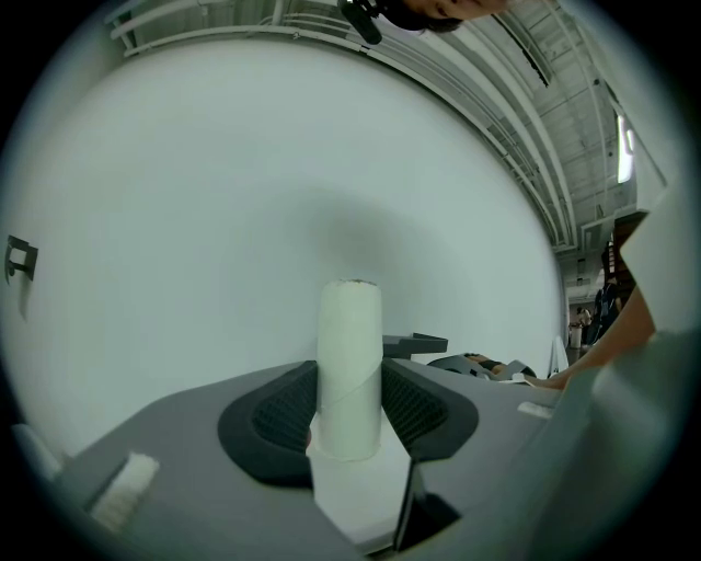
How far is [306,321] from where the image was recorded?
25.2 centimetres

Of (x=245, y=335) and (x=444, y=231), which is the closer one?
(x=245, y=335)

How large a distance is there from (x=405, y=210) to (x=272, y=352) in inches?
15.34

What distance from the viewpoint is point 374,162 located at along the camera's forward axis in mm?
348

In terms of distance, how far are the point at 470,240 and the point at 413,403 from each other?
54.3cm

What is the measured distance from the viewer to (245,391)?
5.7 centimetres

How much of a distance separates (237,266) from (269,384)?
0.713 ft

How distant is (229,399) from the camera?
0.05 meters

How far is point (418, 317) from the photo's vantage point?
0.33 m

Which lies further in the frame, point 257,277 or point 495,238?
point 495,238

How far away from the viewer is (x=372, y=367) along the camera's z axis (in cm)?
10.0

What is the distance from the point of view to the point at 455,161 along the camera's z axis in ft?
1.70

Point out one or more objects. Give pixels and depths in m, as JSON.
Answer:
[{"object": "tube", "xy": [349, 367], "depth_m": 0.097}]

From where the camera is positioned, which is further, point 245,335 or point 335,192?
point 335,192

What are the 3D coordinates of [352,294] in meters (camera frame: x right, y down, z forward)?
(0.001, 0.010, 0.110)

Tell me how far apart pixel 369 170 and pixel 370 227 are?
0.15m

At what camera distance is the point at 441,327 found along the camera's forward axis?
13.90 inches

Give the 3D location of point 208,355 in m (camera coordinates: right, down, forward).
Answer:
(-0.215, 0.116, 0.192)
